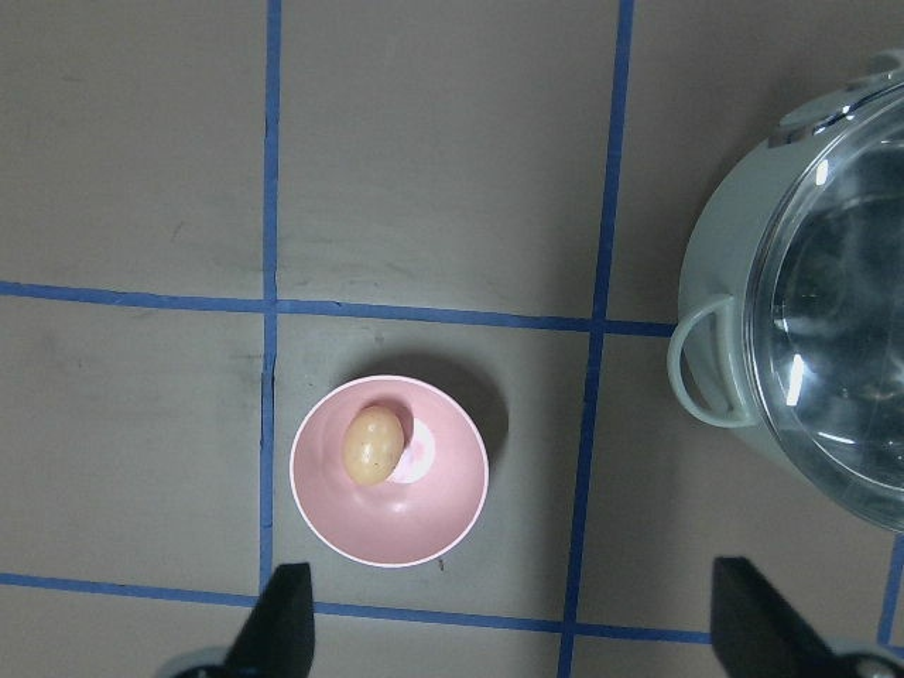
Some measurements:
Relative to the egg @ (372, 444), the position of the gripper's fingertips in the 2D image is lower.
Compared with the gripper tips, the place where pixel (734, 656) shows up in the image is lower.
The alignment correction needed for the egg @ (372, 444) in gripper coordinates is 0.071 metres to the left and 0.045 metres down.
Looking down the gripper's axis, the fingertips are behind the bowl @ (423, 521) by 0.301 metres.
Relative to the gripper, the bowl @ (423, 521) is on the left.
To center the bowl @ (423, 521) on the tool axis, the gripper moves 0.036 metres to the left and 0.105 metres down.
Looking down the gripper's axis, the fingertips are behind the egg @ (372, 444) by 0.290 metres.
